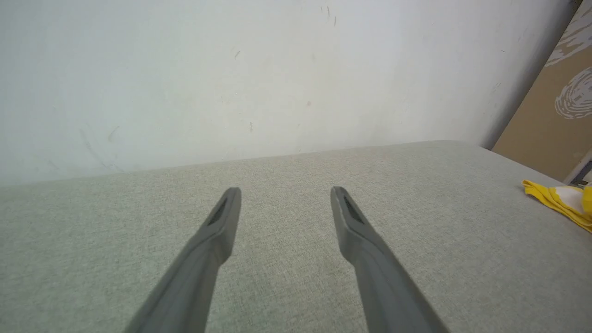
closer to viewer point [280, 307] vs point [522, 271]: point [280, 307]
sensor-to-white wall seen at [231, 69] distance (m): 0.38
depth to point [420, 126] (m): 0.68
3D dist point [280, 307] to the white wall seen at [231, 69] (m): 0.35
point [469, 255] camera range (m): 0.19
